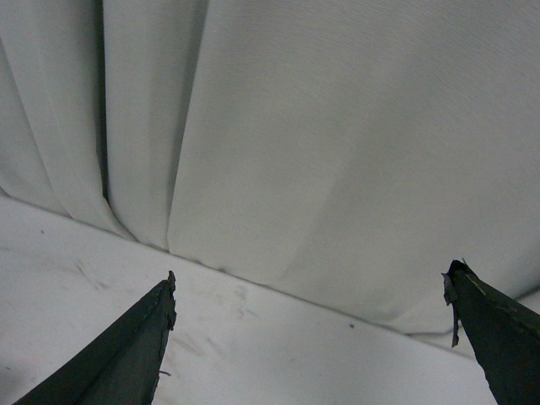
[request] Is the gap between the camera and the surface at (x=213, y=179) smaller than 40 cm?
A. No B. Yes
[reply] B
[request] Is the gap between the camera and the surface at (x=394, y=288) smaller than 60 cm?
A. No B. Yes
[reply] B
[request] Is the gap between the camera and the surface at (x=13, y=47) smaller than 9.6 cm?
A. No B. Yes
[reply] A
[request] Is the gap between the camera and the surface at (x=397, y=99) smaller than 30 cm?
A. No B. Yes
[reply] B
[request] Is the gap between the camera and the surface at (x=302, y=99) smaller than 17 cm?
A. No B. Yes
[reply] A
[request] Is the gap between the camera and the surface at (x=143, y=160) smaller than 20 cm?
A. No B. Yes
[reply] A
